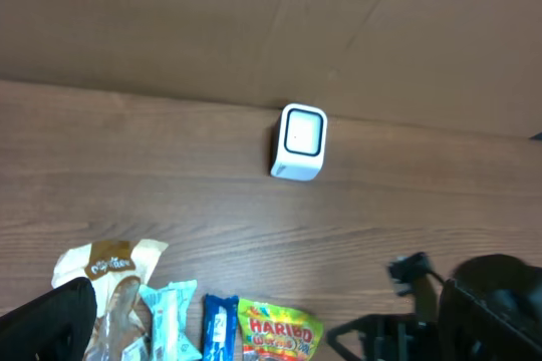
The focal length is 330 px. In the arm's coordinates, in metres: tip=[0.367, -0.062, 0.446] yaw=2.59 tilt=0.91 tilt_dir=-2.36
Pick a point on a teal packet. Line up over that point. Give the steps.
Teal packet: pixel (167, 300)
Spot straight below the gripper: (175, 320)
Error right in the image: about -0.014 m
Error up in the image: about 0.027 m
Image right, in the arm's axes = (cos(yaw), sin(yaw)) = (cos(2.59), sin(2.59)) = (-0.852, 0.524)
Image up, in the arm's axes = (-sin(yaw), cos(yaw)) = (-0.524, -0.852)
Move = error right * image right + error up * image up = -0.014 * (-0.852, 0.524) + 0.027 * (-0.524, -0.852) = (-0.002, -0.030) m
Goal = tip + move = (0.367, -0.062) + (-0.002, -0.030) = (0.365, -0.092) m
Distance to move = sqrt((-0.002)^2 + (-0.030)^2) = 0.030 m
Lined up already (within 0.02 m)? 0.030 >= 0.02, so no
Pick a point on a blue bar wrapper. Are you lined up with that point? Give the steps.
Blue bar wrapper: pixel (220, 309)
Spot straight below the gripper: (175, 320)
Error right in the image: about 0.064 m
Error up in the image: about 0.017 m
Image right, in the arm's axes = (cos(yaw), sin(yaw)) = (cos(2.59), sin(2.59)) = (-0.852, 0.524)
Image up, in the arm's axes = (-sin(yaw), cos(yaw)) = (-0.524, -0.852)
Move = error right * image right + error up * image up = 0.064 * (-0.852, 0.524) + 0.017 * (-0.524, -0.852) = (-0.063, 0.019) m
Goal = tip + move = (0.367, -0.062) + (-0.063, 0.019) = (0.304, -0.043) m
Distance to move = sqrt((-0.063)^2 + 0.019^2) = 0.066 m
Lined up (within 0.02 m)? 0.066 >= 0.02, so no
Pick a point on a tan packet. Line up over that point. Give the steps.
Tan packet: pixel (115, 262)
Spot straight below the gripper: (175, 320)
Error right in the image: about -0.089 m
Error up in the image: about 0.072 m
Image right, in the arm's axes = (cos(yaw), sin(yaw)) = (cos(2.59), sin(2.59)) = (-0.852, 0.524)
Image up, in the arm's axes = (-sin(yaw), cos(yaw)) = (-0.524, -0.852)
Move = error right * image right + error up * image up = -0.089 * (-0.852, 0.524) + 0.072 * (-0.524, -0.852) = (0.038, -0.108) m
Goal = tip + move = (0.367, -0.062) + (0.038, -0.108) = (0.405, -0.170) m
Distance to move = sqrt(0.038^2 + (-0.108)^2) = 0.114 m
Lined up already (within 0.02 m)? 0.114 >= 0.02, so no
